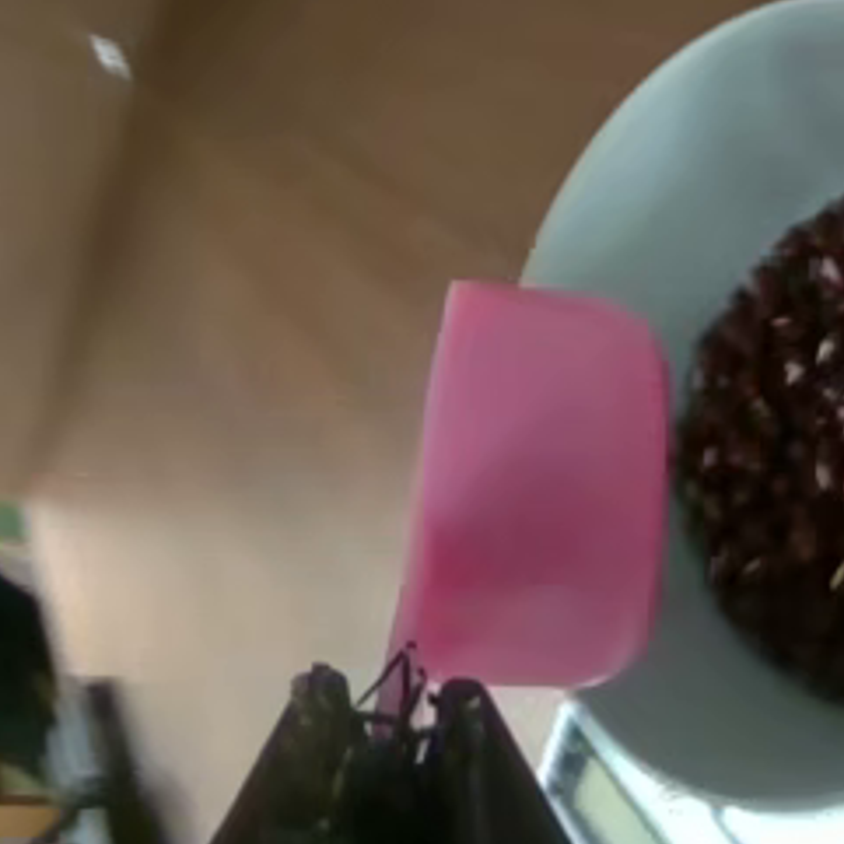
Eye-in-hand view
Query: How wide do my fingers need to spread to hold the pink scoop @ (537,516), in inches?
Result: 1.0 inches.
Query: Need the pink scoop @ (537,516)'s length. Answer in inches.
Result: 1.5 inches.
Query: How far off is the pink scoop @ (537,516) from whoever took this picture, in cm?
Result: 10.7 centimeters.
